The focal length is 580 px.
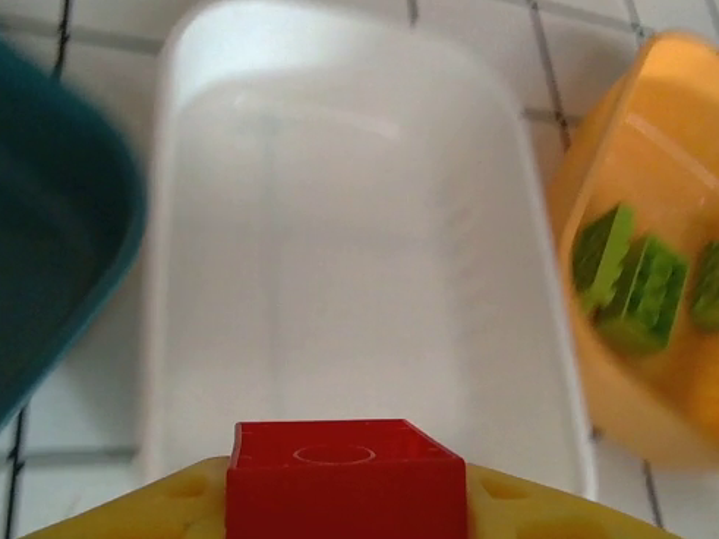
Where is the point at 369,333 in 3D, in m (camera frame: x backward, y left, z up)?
(-0.274, -0.005, -0.030)

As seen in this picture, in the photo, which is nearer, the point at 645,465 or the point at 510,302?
the point at 510,302

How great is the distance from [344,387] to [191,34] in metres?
0.16

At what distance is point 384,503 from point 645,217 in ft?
1.21

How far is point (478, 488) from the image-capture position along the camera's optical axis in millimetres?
68

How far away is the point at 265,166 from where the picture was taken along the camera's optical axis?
0.29m

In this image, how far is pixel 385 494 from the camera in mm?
61

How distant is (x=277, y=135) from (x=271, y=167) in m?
0.02

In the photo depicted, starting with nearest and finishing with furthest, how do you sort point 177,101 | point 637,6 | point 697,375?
point 177,101
point 697,375
point 637,6

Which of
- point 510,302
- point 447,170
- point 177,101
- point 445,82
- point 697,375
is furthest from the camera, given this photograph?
point 697,375

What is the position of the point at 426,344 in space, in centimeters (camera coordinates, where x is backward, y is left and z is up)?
(-28.3, -3.2, -3.7)

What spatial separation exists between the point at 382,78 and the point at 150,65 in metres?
0.12

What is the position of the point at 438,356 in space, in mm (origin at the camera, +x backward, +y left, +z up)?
(-283, -38, -42)

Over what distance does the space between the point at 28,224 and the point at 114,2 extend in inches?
5.26

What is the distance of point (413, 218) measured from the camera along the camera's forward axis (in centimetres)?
30.8

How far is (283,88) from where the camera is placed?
0.29 metres

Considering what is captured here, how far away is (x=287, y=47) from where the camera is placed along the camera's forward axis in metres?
0.27

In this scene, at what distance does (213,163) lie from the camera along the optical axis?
0.899 feet

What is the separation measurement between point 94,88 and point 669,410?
0.29 metres

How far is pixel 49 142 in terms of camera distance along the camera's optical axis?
216mm

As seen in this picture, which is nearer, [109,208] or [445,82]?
[109,208]

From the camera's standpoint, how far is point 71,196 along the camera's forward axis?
234mm
